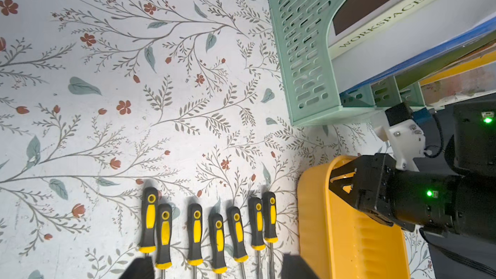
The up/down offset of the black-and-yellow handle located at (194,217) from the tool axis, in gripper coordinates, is 11.4 cm down.
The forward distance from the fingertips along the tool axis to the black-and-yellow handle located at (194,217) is 13.8 cm.
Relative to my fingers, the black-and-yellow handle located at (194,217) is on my left.
